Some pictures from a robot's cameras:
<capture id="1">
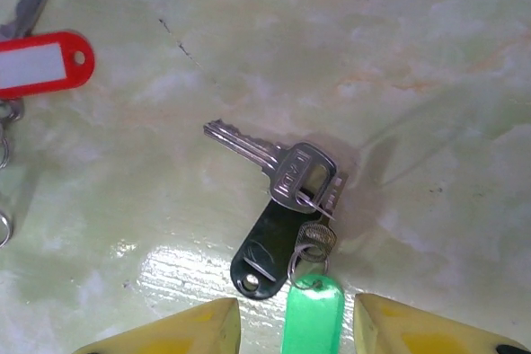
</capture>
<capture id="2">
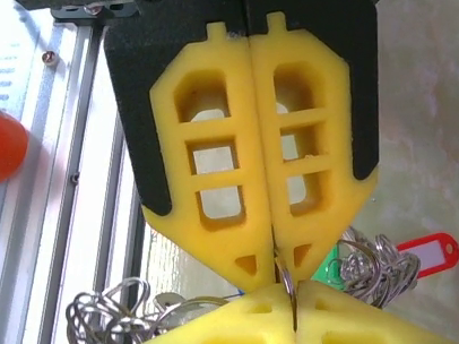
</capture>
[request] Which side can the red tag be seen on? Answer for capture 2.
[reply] right
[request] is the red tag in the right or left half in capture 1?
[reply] left
